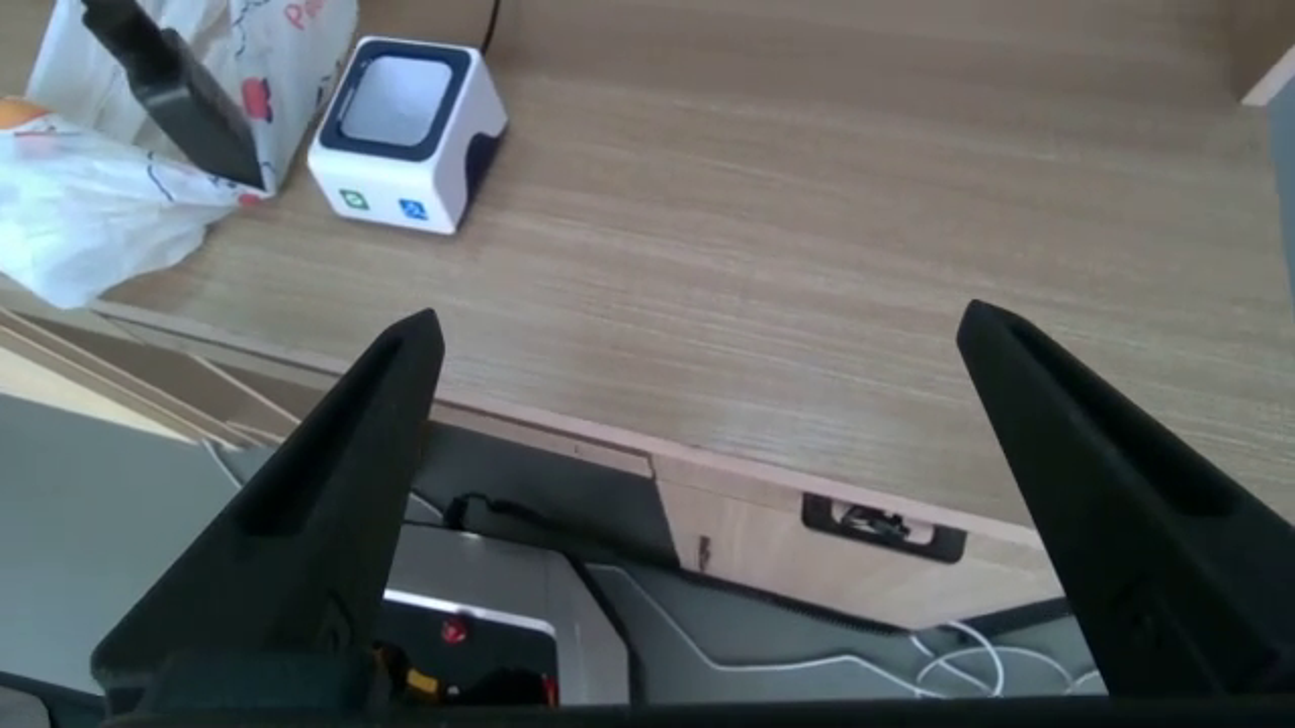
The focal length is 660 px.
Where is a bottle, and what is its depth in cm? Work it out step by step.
Pixel: (191, 108)
Opposite edges: (148, 113), (205, 68)
Span in the image = sqrt((205 - 148)**2 + (113 - 68)**2) = 73 px
Real span ~ 4.7 cm
Distance = focal length * real span / span in the image = 660 * 4.7 / 73 = 42.5 cm
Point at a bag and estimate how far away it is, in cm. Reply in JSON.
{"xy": [110, 205], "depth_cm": 43.1}
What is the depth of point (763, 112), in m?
0.49
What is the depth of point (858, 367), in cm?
39.5
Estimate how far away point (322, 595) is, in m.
0.07
